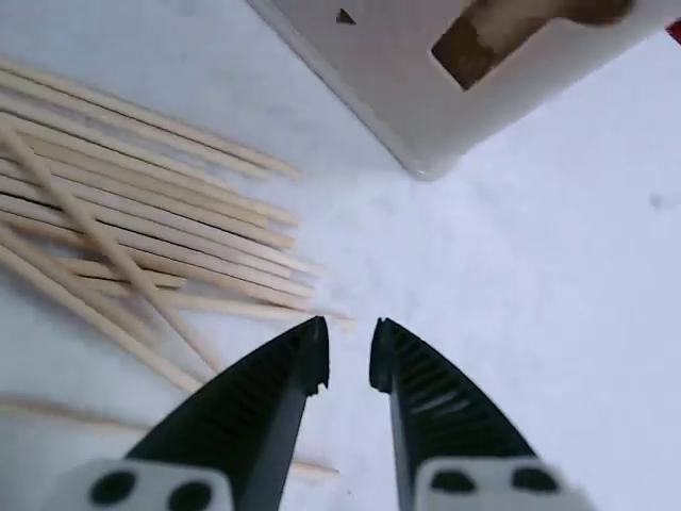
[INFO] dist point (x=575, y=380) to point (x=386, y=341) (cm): 18.7
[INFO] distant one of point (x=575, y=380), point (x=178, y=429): point (x=575, y=380)
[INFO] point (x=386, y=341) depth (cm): 12.0
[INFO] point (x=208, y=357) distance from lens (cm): 18.4
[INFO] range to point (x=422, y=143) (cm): 22.4
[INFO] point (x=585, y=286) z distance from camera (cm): 28.0
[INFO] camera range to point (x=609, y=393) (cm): 27.0
